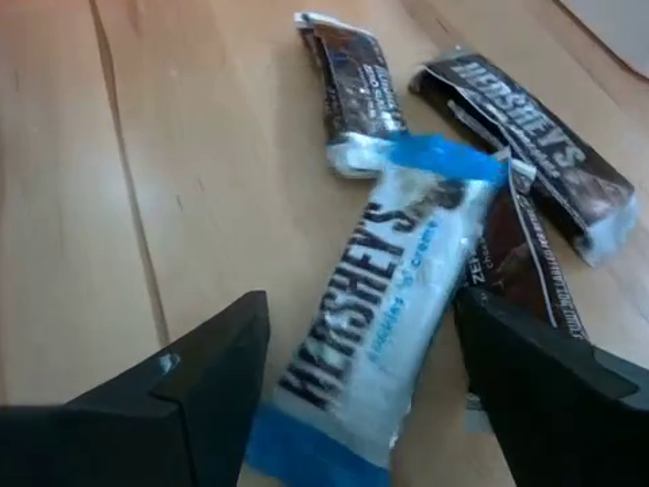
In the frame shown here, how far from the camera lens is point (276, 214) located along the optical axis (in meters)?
0.126

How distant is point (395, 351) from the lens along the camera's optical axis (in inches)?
3.78

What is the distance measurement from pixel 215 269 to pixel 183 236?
0.046ft

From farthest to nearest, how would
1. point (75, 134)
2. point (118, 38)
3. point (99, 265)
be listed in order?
1. point (118, 38)
2. point (75, 134)
3. point (99, 265)

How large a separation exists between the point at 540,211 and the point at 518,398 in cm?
6.8

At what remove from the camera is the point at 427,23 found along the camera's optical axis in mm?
178

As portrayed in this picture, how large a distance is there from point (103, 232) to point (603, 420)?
0.118 meters

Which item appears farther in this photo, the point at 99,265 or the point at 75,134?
the point at 75,134

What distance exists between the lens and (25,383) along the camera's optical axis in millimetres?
99

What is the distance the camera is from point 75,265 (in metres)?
0.114

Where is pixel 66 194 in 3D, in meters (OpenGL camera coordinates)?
(-0.072, 0.014, -0.124)

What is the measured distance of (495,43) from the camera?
17.5 centimetres

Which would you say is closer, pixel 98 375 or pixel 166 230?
pixel 98 375

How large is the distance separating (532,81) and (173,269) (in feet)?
0.480

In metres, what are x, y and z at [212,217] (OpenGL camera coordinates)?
(-0.031, 0.007, -0.124)

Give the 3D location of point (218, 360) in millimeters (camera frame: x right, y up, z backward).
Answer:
(-17, -18, -69)

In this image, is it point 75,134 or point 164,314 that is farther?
point 75,134

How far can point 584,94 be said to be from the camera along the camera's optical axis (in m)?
0.165

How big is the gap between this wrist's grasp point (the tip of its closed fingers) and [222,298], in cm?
3.9

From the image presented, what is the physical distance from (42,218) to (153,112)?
0.153 feet

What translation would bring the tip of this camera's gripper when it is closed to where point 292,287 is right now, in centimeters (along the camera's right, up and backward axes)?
(-2.1, 0.6, -0.6)

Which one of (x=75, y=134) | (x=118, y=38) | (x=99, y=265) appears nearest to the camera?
(x=99, y=265)

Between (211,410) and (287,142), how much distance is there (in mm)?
93

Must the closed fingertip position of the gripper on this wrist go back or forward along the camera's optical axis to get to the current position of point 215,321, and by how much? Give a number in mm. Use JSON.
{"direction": "back", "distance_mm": 23}

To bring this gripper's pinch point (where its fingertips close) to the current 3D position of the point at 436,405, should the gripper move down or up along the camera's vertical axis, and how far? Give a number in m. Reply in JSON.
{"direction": "down", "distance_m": 0.021}

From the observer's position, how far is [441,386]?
0.106 metres

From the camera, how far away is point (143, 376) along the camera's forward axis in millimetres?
64
